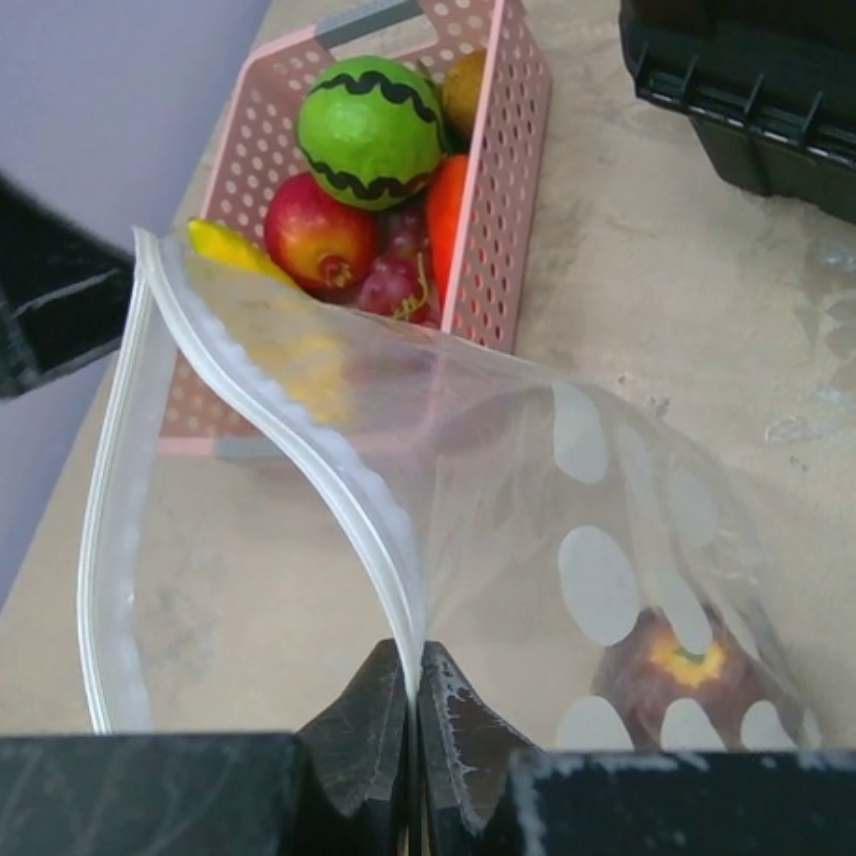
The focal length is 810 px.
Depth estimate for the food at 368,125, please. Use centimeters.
43.0 centimeters
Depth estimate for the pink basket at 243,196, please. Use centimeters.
55.2 centimeters
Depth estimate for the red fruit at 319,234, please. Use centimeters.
49.1 centimeters
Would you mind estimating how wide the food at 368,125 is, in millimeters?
78 millimeters
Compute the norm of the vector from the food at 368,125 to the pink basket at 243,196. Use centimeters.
15.4 centimeters
